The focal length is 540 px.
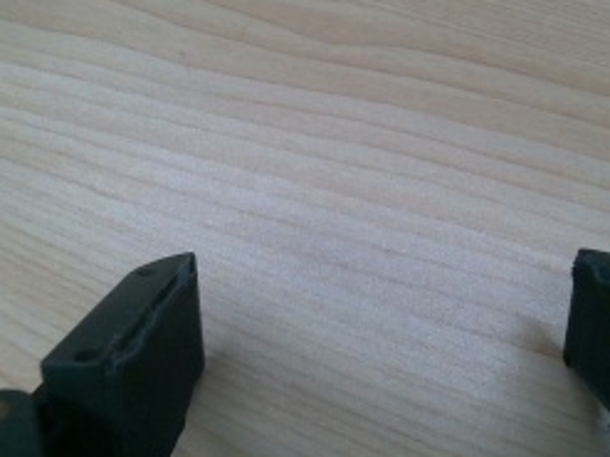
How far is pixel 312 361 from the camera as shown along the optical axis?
0.340ft

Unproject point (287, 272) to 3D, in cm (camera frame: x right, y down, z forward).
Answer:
(-0.3, 0.9, 11.4)

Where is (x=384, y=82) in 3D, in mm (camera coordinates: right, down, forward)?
(21, -39, 143)

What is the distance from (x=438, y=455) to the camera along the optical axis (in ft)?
0.305

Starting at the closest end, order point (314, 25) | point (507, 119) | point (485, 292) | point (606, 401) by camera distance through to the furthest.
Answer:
1. point (606, 401)
2. point (485, 292)
3. point (507, 119)
4. point (314, 25)

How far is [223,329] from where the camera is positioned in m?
0.108

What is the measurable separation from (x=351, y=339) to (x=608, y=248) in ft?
0.198

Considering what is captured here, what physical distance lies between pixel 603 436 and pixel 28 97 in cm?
15.5

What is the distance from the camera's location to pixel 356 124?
135 millimetres

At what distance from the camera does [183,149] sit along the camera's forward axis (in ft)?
0.438

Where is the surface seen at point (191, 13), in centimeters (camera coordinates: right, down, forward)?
(-3.3, -6.3, 16.1)

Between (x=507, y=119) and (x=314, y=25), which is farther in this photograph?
(x=314, y=25)

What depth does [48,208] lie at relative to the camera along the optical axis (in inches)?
4.98

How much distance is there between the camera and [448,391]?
9.9 cm

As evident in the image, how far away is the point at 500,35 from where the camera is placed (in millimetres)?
150

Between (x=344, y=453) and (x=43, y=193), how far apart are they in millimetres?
90

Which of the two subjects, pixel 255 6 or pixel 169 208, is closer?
pixel 169 208

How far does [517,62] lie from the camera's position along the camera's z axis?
0.144 meters

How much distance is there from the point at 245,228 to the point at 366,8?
81 mm

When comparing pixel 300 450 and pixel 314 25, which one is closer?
pixel 300 450

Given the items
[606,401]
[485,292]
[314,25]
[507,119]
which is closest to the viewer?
[606,401]

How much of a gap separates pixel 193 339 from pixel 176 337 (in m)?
0.012

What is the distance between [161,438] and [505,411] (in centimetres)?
6.1
